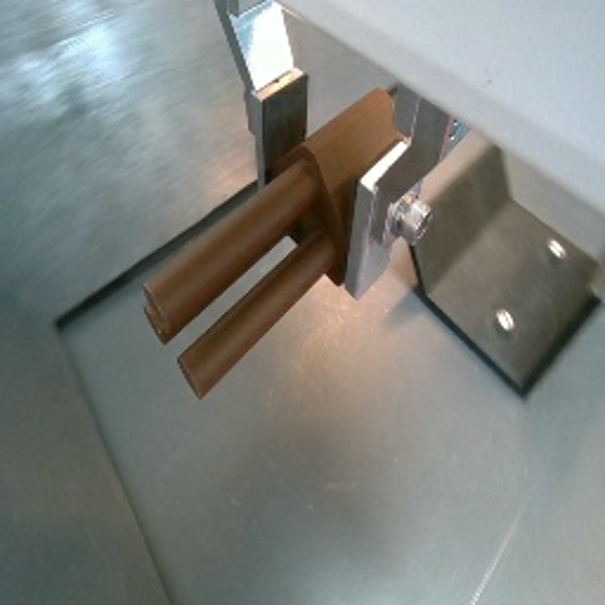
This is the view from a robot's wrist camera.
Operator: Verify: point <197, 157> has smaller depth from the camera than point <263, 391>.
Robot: No
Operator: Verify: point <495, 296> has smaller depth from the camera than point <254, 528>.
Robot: No
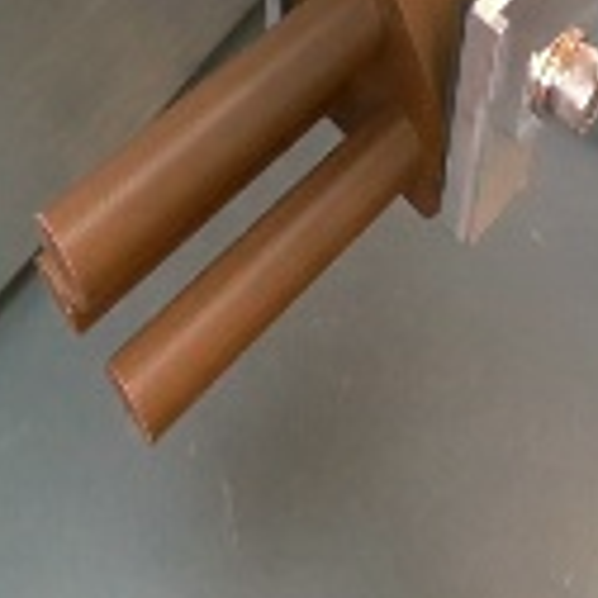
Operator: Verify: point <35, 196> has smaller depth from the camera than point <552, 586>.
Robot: No
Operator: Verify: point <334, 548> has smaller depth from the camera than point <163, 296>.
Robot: Yes
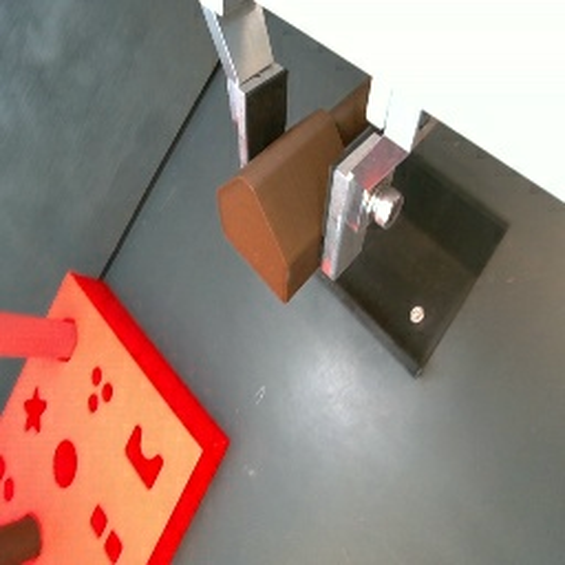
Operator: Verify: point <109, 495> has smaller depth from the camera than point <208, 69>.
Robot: Yes
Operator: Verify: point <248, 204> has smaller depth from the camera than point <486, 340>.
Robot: Yes
